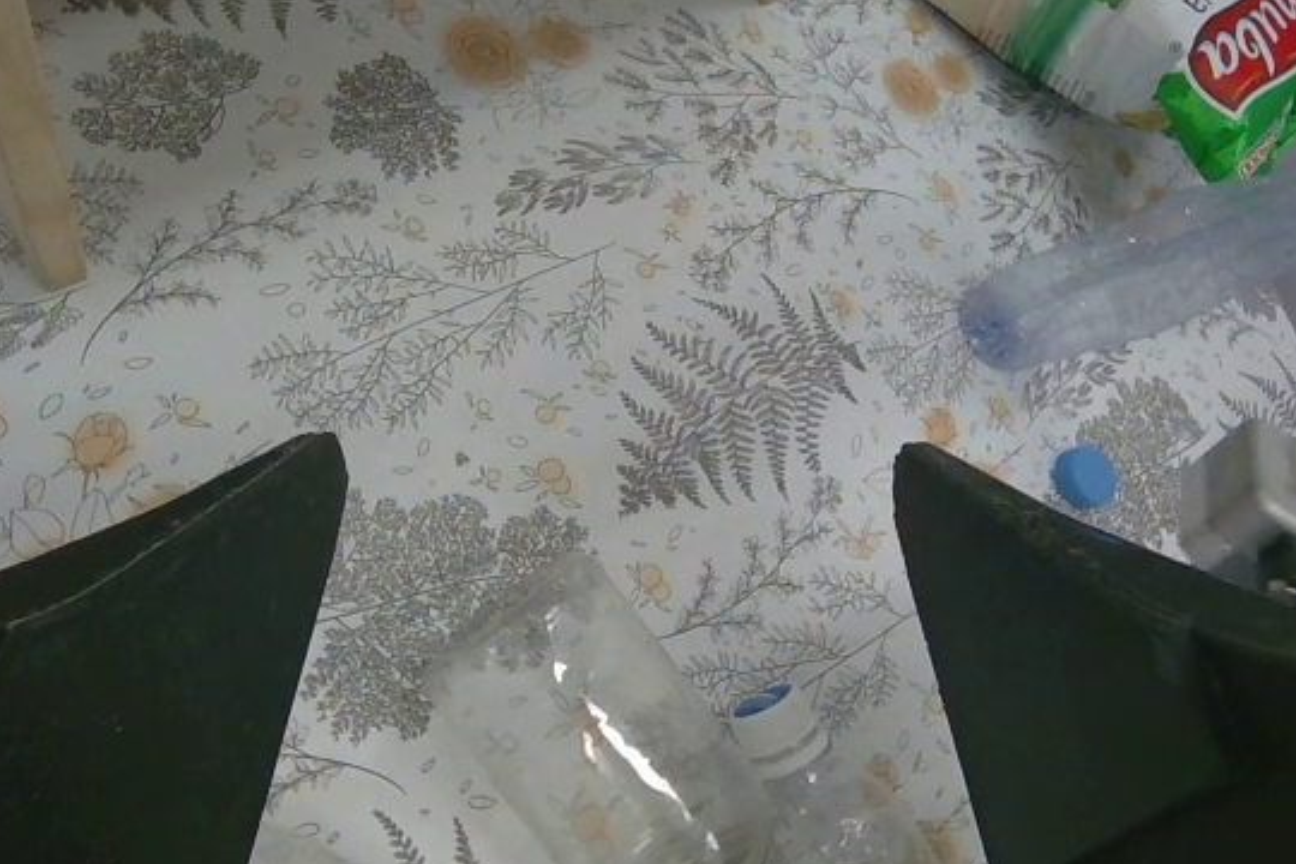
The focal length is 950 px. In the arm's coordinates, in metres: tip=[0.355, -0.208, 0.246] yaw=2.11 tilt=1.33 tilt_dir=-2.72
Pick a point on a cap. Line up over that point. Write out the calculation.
Cap: at (1083, 471)
Going straight down, the gripper lands at: (359, 633)
Offset right in the picture ≈ 0.360 m
Offset up in the picture ≈ 0.101 m
Picture right, in the arm's axes = (cos(yaw), sin(yaw)) = (cos(2.11), sin(2.11)) = (-0.513, 0.858)
Picture up, in the arm's axes = (-sin(yaw), cos(yaw)) = (-0.858, -0.513)
Move = offset right · picture right + offset up · picture up = 0.360 · (-0.513, 0.858) + 0.101 · (-0.858, -0.513) = (-0.271, 0.257) m
Target = tip + move = (0.355, -0.208) + (-0.271, 0.257) = (0.084, 0.049) m
Length of the move = √((-0.271)² + 0.257²) = 0.373 m
Lined up before moving (within 0.02 m)? 0.373 ≥ 0.02, so no
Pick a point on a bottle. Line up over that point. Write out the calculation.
Bottle: at (1110, 286)
Going straight down, the gripper lands at: (359, 633)
Offset right in the picture ≈ 0.310 m
Offset up in the picture ≈ 0.164 m
Picture right, in the arm's axes = (cos(yaw), sin(yaw)) = (cos(2.11), sin(2.11)) = (-0.513, 0.858)
Picture up, in the arm's axes = (-sin(yaw), cos(yaw)) = (-0.858, -0.513)
Move = offset right · picture right + offset up · picture up = 0.310 · (-0.513, 0.858) + 0.164 · (-0.858, -0.513) = (-0.300, 0.182) m
Target = tip + move = (0.355, -0.208) + (-0.300, 0.182) = (0.055, -0.026) m
Length of the move = √((-0.300)² + 0.182²) = 0.351 m
Lined up before moving (within 0.02 m)? 0.351 ≥ 0.02, so no
